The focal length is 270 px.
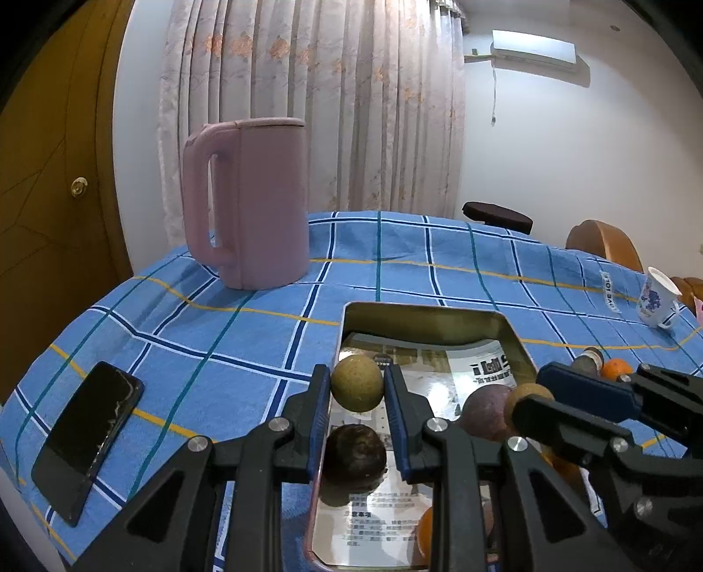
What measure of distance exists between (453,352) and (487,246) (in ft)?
0.812

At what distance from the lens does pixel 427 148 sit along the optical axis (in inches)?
70.24

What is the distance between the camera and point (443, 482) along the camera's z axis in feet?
0.183

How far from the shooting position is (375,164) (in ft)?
4.264

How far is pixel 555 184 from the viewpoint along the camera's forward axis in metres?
1.799

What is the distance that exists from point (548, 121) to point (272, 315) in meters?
2.782

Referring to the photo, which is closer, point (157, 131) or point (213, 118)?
point (157, 131)

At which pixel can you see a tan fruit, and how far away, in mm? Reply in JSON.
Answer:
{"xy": [356, 384], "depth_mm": 111}

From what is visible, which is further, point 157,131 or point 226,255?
point 157,131

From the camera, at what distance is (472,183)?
2.279 m

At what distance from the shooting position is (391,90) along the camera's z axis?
3.822 feet

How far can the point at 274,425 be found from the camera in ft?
0.254

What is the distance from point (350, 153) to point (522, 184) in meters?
1.826

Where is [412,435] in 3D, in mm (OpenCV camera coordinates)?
(18, 40, 74)

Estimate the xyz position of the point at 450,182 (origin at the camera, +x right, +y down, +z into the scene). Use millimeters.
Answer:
(878, -1094, 2176)

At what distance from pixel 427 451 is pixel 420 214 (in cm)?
214.9

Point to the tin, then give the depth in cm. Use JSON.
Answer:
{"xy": [505, 328], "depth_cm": 21.6}

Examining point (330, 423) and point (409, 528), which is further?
point (330, 423)

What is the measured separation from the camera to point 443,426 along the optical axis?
0.076 m
